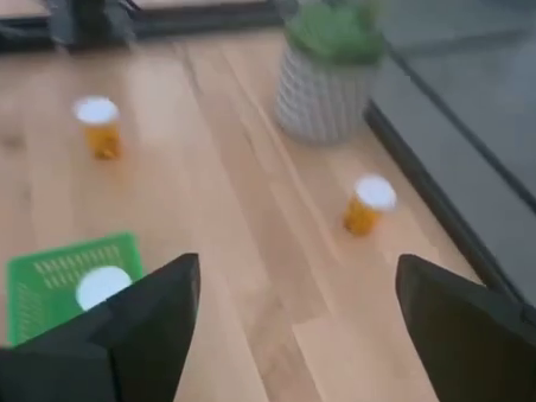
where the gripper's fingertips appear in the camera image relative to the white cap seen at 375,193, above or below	below
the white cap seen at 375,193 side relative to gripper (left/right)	right
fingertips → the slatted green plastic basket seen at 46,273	332mm
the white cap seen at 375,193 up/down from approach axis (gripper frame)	down: 75mm
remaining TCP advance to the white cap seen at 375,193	318mm
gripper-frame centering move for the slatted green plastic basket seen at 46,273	left: 212mm, down: 124mm
